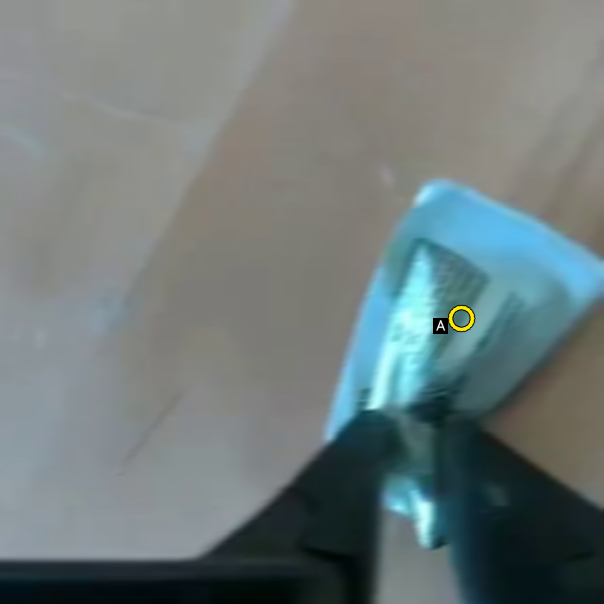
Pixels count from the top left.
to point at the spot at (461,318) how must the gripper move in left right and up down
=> right: 0.2 in, up: 1.0 in
